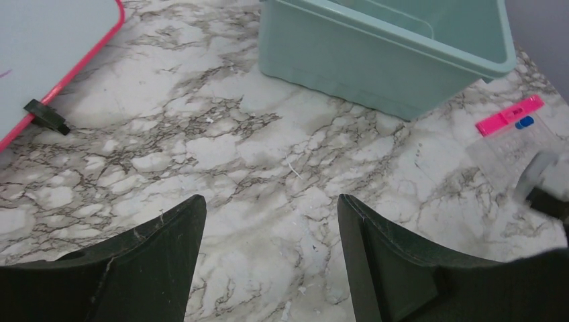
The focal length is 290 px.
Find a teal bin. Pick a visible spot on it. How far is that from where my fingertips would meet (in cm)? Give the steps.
Where the fingertips would meet: at (273, 201), depth ≈ 14.9 cm
Teal bin: at (390, 54), depth ≈ 30.8 cm
Forward = object depth - fingertip depth = 30.8 - 14.9 = 15.9 cm
Right of the fingertips ≈ 11.7 cm
Down from the fingertips ≈ -13.6 cm
Total distance = √(forward² + right² + down²) = √(15.9² + 11.7² + (-13.6)²) = 24.0 cm
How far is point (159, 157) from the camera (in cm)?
32.5
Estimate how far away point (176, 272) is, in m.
0.106
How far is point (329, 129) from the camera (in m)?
0.394
